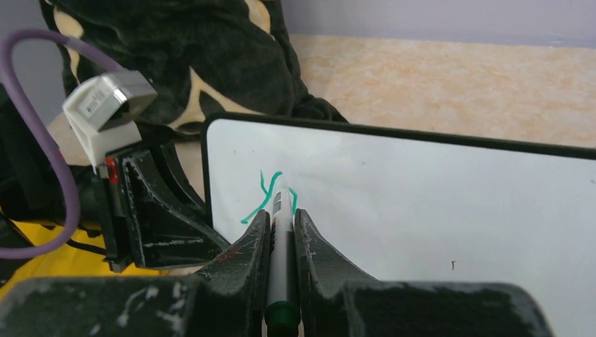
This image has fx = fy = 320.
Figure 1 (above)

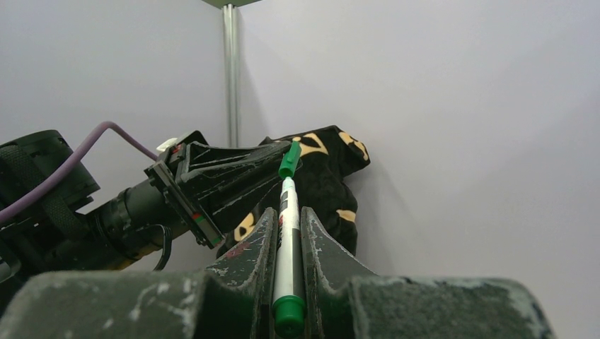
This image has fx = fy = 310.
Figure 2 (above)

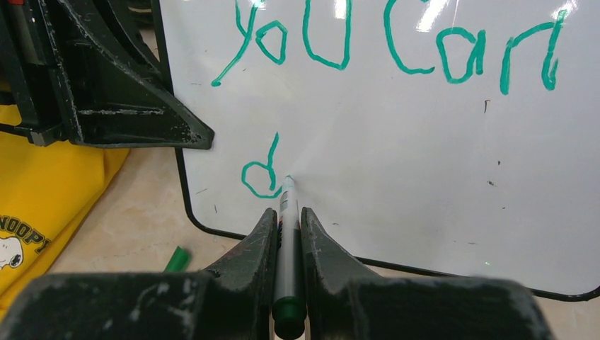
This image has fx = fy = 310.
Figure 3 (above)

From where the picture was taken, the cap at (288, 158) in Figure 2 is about 225 mm away.
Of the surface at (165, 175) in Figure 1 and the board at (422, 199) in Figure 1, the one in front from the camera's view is the board at (422, 199) in Figure 1.
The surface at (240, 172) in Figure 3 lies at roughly 221 mm from the camera.
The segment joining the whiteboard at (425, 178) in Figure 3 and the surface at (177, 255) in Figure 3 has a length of 203 mm.
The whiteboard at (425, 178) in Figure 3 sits 193 mm from the camera.
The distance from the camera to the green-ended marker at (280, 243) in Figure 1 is 117 mm.
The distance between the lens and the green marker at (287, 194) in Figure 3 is 182 mm.
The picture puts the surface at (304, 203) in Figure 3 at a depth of 221 mm.
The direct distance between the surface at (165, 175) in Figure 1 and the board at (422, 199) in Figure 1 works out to 206 mm.
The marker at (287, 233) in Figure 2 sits 124 mm from the camera.
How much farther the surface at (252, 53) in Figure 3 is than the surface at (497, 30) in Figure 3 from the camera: 30 mm.
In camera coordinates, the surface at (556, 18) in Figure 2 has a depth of 559 mm.
